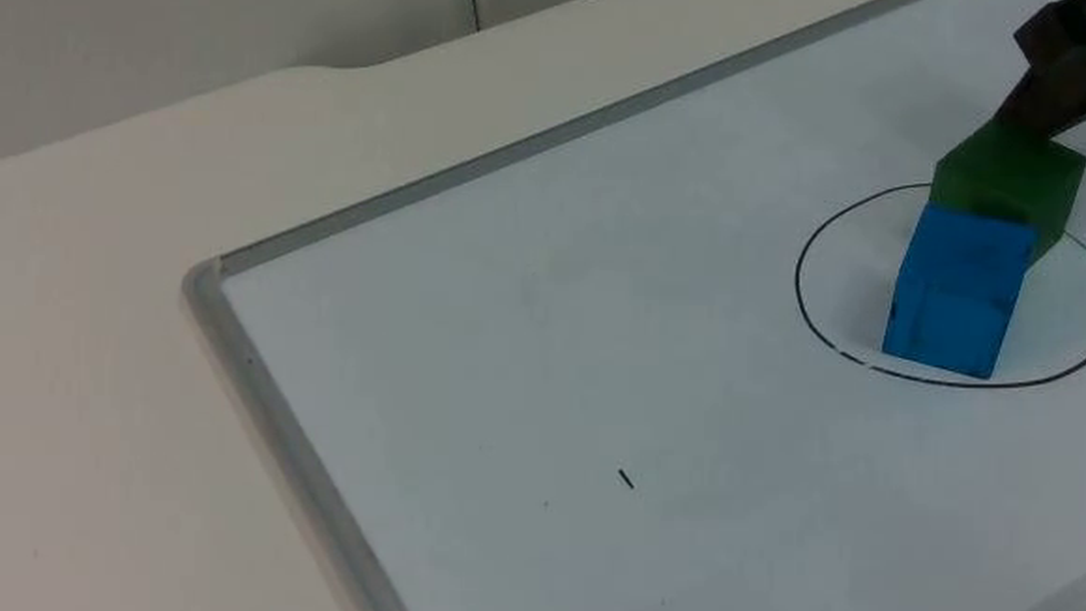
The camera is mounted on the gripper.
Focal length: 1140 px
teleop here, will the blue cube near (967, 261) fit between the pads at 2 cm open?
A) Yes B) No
B)

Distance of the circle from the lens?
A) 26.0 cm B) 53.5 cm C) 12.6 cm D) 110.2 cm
B)

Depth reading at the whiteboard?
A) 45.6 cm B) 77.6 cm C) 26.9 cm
A)

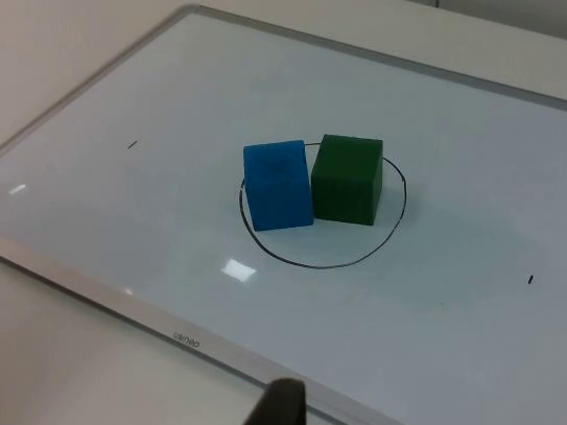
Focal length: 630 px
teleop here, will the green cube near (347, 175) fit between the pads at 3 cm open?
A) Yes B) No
B)

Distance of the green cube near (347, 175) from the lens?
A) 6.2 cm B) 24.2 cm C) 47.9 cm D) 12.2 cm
C)

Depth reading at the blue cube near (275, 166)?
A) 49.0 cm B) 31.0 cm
A)

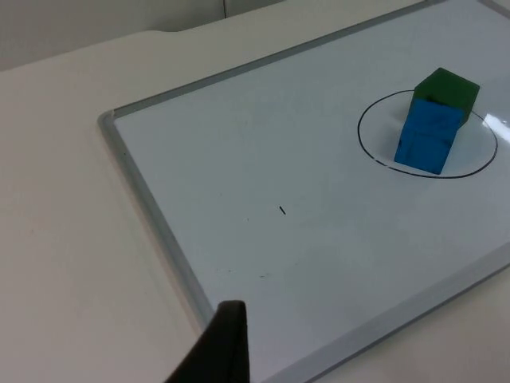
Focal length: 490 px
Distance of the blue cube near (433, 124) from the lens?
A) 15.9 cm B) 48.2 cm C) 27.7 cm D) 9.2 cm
B)

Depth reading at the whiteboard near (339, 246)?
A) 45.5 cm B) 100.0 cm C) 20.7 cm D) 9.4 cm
A)

